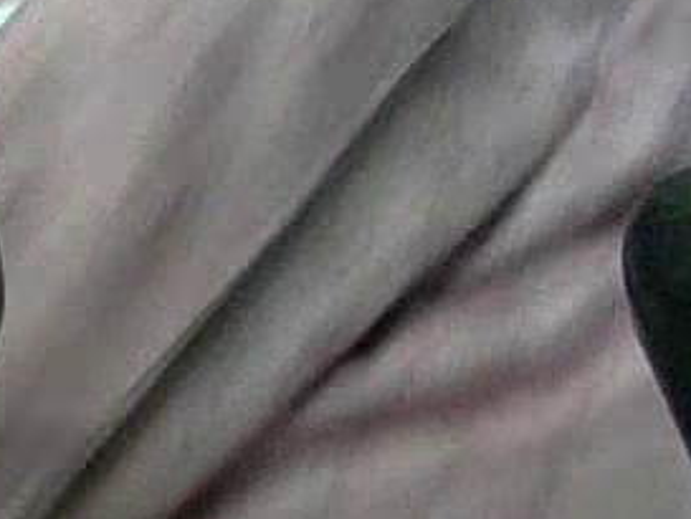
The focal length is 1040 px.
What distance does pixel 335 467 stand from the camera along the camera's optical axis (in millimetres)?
164

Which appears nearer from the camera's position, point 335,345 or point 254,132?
point 254,132

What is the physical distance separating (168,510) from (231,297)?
0.03 m

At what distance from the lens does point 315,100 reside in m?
0.15

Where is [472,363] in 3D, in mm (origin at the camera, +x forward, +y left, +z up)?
(178, -21, -17)

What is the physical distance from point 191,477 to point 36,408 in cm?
2.9

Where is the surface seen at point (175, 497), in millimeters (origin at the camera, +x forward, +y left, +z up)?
(150, 25, -34)

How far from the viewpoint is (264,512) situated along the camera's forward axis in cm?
15.8

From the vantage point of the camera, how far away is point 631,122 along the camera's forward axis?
0.669 feet

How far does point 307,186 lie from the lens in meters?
0.15

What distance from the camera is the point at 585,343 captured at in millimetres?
184

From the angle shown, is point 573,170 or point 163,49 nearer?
point 163,49

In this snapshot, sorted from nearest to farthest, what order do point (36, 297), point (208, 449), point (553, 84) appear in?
1. point (36, 297)
2. point (208, 449)
3. point (553, 84)

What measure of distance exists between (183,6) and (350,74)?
2.7 cm

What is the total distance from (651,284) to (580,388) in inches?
3.10

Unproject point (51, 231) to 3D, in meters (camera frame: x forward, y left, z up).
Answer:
(0.130, 0.038, 0.004)

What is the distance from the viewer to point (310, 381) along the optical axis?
163mm

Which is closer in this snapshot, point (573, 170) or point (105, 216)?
point (105, 216)

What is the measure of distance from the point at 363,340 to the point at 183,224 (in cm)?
4.8

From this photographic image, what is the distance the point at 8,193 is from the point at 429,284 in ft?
0.26

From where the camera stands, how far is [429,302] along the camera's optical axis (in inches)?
7.17

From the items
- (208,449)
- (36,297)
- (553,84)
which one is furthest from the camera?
(553,84)

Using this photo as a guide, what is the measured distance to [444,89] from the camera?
0.570 ft
